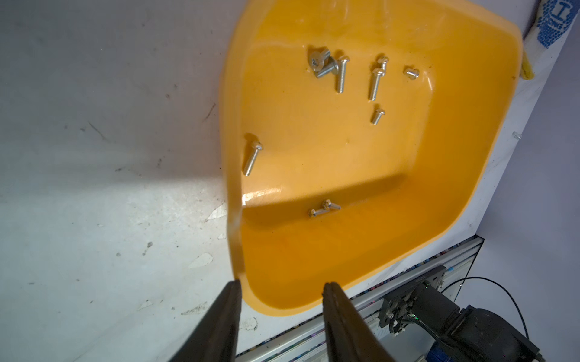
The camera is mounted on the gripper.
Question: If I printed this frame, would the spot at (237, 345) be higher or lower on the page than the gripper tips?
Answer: Lower

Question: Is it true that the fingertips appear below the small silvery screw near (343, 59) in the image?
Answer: Yes

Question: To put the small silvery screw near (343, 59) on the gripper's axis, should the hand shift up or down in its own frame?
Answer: up

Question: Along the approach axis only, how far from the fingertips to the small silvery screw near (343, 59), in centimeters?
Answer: 10.3

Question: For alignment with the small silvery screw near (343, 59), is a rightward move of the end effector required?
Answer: Yes

